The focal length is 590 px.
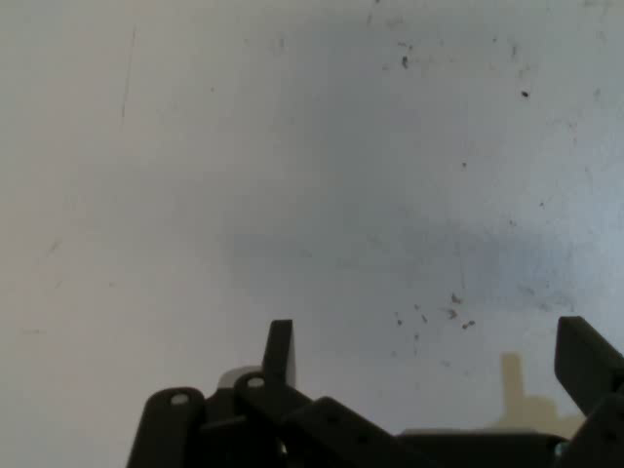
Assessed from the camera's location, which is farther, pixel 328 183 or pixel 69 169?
pixel 69 169

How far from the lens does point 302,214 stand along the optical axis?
28.3cm

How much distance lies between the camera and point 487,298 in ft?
0.833

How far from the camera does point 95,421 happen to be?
29.4 centimetres

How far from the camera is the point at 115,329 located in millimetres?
299

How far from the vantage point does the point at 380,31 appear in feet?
0.947

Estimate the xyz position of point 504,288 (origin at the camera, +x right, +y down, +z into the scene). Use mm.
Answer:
(82, 23, 253)

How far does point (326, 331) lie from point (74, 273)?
0.455ft

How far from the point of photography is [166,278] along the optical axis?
0.296 meters

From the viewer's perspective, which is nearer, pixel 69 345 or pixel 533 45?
pixel 533 45

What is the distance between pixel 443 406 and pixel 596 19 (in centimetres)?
18.2

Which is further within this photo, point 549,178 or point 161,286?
point 161,286

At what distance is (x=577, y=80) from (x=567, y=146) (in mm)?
30

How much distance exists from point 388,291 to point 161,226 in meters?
0.121

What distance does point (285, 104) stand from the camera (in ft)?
0.969

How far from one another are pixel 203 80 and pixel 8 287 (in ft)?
0.500

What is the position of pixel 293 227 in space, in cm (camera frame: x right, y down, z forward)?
(-0.9, -0.3, 28.3)

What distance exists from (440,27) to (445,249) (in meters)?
0.106

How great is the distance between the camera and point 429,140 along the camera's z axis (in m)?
0.273

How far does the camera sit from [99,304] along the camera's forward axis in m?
0.304

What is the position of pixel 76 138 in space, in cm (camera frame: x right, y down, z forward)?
(-12.9, -5.2, 32.4)
